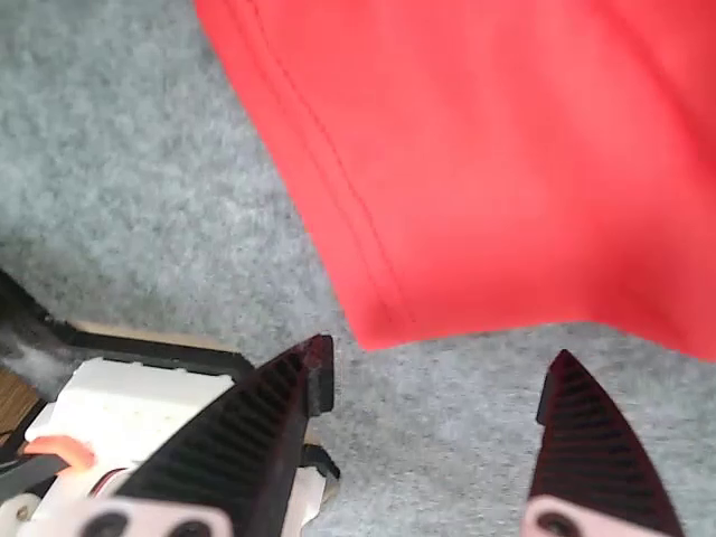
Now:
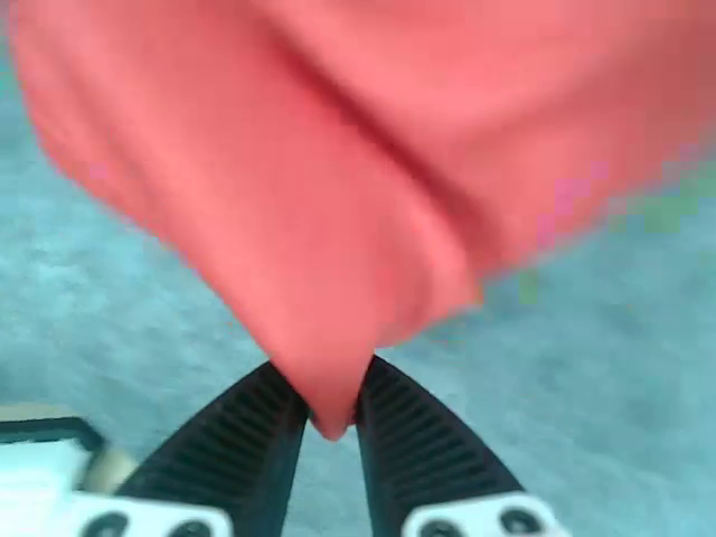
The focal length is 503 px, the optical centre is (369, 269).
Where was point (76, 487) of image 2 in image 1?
hidden
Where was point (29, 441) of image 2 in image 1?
[187, 371]
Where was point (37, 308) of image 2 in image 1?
[219, 246]
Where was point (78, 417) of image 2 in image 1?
[240, 354]
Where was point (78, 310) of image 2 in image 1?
[266, 256]
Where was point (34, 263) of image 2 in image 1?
[225, 198]
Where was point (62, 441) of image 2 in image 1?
[220, 377]
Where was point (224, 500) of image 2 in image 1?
on the gripper
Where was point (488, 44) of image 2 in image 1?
out of view
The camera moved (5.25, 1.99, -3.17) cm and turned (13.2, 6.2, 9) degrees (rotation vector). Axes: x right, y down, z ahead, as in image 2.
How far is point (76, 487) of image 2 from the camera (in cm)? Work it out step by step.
Match in image 1: hidden, so can't triangulate
Depth by eye ≈ 18.6 cm
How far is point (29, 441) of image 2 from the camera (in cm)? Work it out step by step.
Match in image 1: (187, 371)
Lens distortion: small
Without the rotation = (187, 371) rotated by (-13.2, -6.2, -9) degrees = (134, 545)
Shift in x = 134 - 29 = 105 px
Pixels from centre = 134 - 369 = -235 px
Depth = (focal length × move right - pixels from centre × move ahead) / shift = (503 × 5.25 - (-235) × (-3.17)) / 105 = (2640.75 - 744.95) / 105 = 1895.8 / 105 = 18.1 cm
